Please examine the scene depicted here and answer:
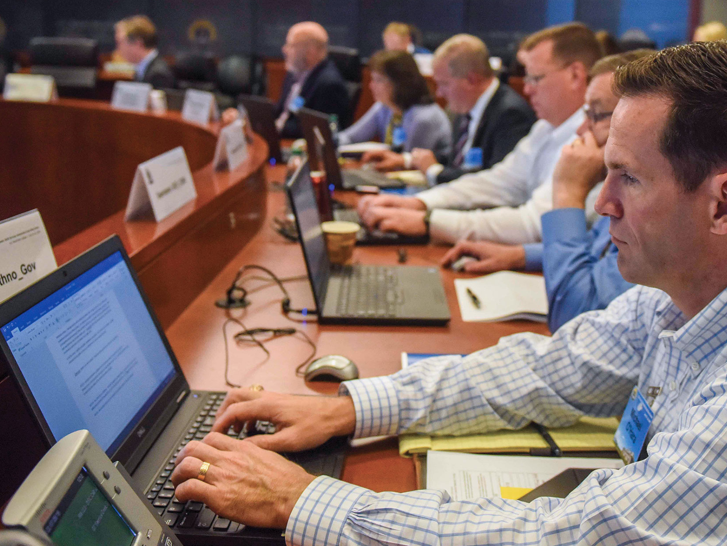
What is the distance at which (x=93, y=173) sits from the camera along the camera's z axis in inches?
156

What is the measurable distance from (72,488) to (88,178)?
363 centimetres

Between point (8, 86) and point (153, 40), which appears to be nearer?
point (8, 86)

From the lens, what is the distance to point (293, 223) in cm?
241

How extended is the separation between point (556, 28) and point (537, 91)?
0.22 metres

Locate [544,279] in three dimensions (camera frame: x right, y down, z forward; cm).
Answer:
(41, 1, 182)

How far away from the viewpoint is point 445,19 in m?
8.28

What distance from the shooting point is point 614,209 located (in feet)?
3.13

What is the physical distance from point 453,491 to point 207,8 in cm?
824

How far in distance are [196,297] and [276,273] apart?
27 centimetres

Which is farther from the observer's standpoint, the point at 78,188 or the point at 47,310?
the point at 78,188

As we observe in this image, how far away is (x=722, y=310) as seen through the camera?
0.91 meters

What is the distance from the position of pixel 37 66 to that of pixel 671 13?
6.13 metres

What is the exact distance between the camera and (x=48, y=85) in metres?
4.26

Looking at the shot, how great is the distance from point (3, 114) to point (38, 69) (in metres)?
1.67

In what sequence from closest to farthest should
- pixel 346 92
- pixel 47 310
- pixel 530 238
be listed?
pixel 47 310 < pixel 530 238 < pixel 346 92

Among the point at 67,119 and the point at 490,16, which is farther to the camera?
the point at 490,16

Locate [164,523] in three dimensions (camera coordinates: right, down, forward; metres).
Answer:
(-0.19, 0.23, 0.74)

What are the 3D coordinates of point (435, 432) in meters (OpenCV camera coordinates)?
(0.10, 0.23, 1.18)

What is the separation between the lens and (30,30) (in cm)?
844

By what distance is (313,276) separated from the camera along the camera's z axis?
1.62m

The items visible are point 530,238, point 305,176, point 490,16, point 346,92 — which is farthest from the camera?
point 490,16

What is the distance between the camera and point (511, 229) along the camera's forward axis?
7.91ft
